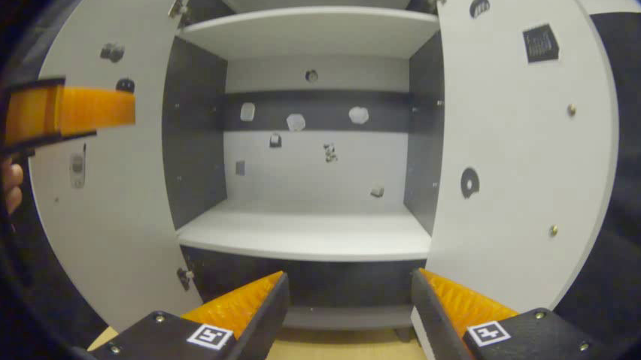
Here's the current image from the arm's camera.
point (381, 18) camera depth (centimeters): 31.2
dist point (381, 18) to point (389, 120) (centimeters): 31.6
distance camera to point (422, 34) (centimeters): 35.1
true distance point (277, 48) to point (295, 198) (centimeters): 44.9
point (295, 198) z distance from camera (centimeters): 66.0
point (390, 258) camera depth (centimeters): 36.0
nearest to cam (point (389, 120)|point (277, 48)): point (277, 48)
